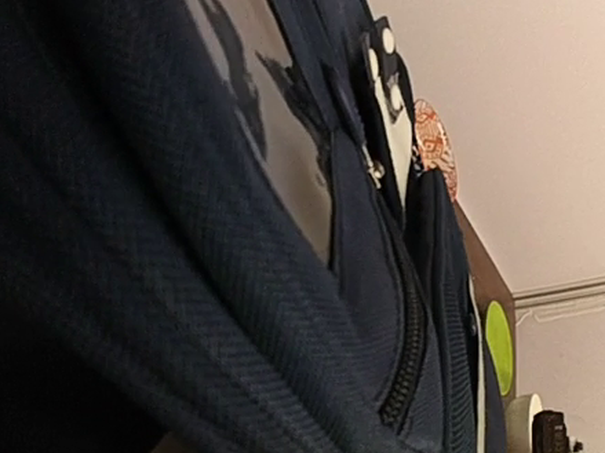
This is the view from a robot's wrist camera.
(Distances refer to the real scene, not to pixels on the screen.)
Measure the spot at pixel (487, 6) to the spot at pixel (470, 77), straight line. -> The spot at pixel (487, 6) and the spot at pixel (470, 77) sit about 10.5cm from each other.
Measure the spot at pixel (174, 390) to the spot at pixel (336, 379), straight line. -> The spot at pixel (174, 390) and the spot at pixel (336, 379) sit about 2.8cm from each other.
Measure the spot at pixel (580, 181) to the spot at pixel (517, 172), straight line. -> The spot at pixel (580, 181) and the spot at pixel (517, 172) sit about 10.8cm from each other.
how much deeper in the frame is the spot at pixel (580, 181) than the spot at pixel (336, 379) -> How much farther the spot at pixel (580, 181) is than the spot at pixel (336, 379) from the camera: 55.2cm.
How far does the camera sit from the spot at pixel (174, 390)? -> The spot at pixel (174, 390) is at a depth of 6.6cm.
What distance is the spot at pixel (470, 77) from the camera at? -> Looking through the camera, the spot at pixel (470, 77) is about 54.0cm away.
